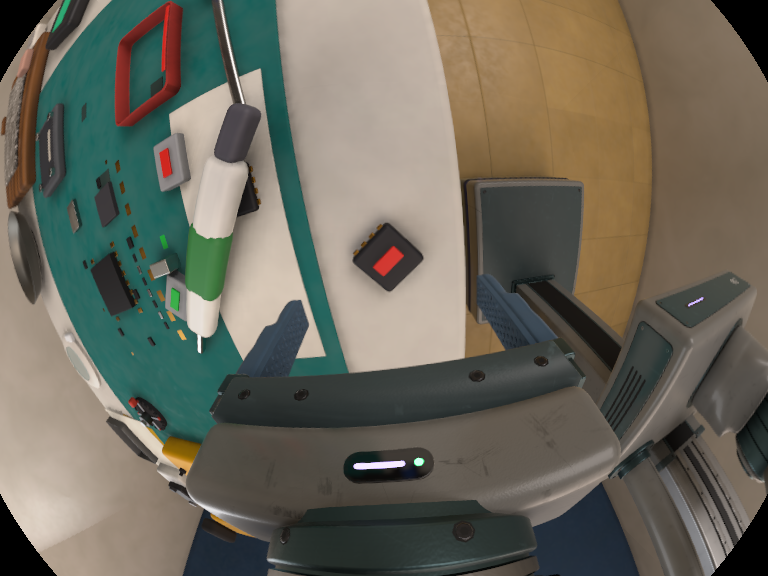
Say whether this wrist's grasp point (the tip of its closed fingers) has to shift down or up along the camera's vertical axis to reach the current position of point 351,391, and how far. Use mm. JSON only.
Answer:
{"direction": "down", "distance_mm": 21}

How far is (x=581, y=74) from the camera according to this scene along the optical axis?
0.66 metres

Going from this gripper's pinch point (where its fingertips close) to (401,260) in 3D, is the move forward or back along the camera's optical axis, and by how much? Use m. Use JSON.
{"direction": "forward", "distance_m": 0.078}

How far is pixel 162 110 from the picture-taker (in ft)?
0.56

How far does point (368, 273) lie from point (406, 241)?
0.05 metres

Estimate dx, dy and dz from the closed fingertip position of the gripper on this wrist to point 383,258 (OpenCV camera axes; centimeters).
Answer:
(-0.4, -3.5, 7.4)

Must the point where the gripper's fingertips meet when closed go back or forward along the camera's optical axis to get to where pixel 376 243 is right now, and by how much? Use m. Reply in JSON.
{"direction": "forward", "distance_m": 0.071}

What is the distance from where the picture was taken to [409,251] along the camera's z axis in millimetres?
238

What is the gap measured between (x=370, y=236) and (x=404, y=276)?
5.0cm

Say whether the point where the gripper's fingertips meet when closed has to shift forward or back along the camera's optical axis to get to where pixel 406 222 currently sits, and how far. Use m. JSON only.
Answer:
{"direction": "forward", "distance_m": 0.078}

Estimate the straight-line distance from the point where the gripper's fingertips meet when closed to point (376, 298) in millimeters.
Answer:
113

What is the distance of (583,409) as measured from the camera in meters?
0.05

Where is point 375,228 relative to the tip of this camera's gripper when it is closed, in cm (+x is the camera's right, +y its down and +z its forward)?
(-1.2, -6.5, 8.1)

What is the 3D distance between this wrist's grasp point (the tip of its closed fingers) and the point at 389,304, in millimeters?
116

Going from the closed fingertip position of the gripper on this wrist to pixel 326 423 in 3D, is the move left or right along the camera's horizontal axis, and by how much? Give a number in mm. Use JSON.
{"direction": "left", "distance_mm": 18}

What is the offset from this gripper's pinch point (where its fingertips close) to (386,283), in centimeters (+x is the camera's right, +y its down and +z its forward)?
(-0.1, -1.3, 8.8)

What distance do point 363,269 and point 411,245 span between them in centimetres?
5.0

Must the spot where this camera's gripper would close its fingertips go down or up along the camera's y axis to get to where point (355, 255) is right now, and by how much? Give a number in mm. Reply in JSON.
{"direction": "up", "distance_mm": 39}

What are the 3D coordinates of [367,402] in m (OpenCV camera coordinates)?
(-0.004, 0.030, 0.065)

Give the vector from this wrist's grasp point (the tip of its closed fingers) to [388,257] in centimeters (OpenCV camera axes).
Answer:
(0.0, -3.6, 7.3)
